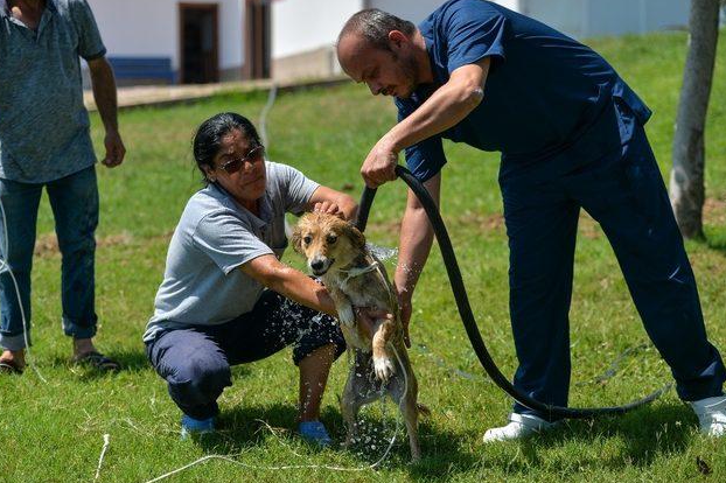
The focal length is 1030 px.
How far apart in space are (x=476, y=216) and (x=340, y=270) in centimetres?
618

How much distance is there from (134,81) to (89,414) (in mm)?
23964

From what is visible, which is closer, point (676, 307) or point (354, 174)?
point (676, 307)

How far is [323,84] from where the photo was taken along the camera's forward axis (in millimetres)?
20325

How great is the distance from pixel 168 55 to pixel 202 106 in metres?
9.30

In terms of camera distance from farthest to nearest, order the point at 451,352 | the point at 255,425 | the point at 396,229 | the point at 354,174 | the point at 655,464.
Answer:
the point at 354,174
the point at 396,229
the point at 451,352
the point at 255,425
the point at 655,464

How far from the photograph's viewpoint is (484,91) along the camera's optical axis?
4.16 metres

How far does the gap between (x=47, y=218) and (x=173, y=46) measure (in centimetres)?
1862

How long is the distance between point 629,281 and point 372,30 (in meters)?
1.57

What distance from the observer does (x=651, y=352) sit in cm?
591

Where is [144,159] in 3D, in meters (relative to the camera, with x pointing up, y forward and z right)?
(1.16, 14.46, -3.08)

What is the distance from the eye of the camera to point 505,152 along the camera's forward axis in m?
4.47

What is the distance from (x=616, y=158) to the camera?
427 cm

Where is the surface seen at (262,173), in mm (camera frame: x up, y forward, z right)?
(306, 4607, -452)

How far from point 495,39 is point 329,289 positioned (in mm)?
1178

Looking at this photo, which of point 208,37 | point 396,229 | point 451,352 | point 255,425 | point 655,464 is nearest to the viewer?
point 655,464

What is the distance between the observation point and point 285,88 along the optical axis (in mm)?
20165

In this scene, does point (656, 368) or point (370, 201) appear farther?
point (656, 368)

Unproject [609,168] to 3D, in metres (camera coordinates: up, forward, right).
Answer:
(0.30, 4.27, 1.02)

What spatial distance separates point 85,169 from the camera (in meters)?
5.92

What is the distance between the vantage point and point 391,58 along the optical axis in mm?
3967

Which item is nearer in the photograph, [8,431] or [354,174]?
[8,431]

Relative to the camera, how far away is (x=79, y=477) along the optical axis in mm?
4319
